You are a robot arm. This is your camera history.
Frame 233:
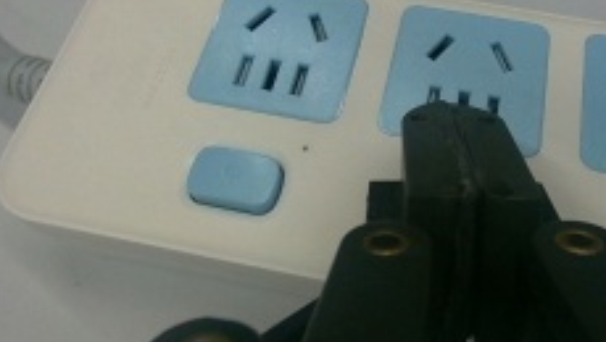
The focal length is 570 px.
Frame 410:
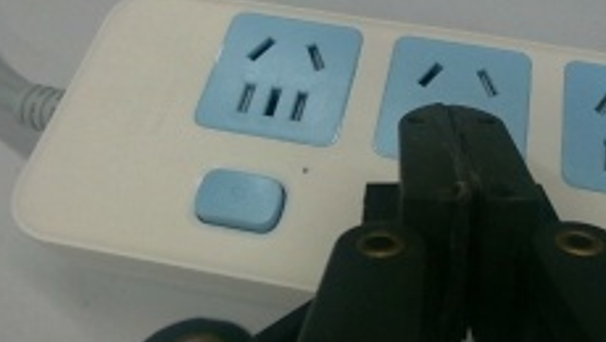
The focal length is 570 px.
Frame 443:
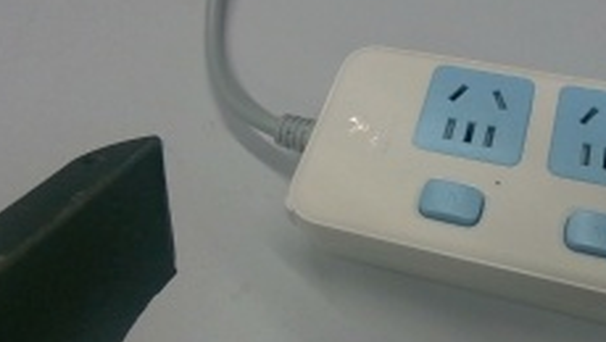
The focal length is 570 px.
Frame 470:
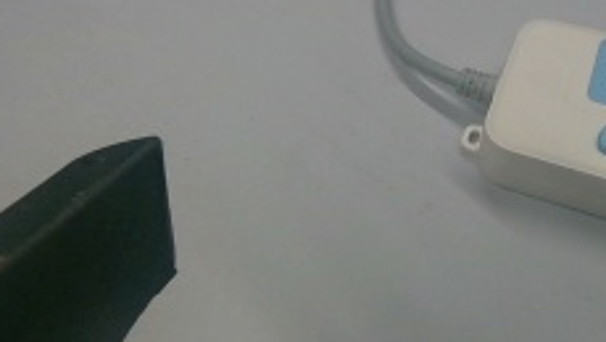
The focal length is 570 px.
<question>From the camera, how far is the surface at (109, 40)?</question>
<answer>Somewhere near 11.9 inches.</answer>
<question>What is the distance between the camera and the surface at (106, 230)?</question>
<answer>3.1 inches.</answer>
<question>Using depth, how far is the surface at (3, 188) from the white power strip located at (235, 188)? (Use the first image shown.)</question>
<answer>1.9 inches</answer>
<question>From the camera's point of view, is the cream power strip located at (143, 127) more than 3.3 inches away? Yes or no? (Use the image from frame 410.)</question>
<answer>yes</answer>
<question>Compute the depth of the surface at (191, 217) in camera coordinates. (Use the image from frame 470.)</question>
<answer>About 9.4 inches from the camera.</answer>
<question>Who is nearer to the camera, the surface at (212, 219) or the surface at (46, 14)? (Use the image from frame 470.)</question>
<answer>The surface at (212, 219) is closest.</answer>
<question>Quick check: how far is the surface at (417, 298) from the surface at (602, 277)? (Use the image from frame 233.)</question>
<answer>Best guess: 0.8 inches.</answer>
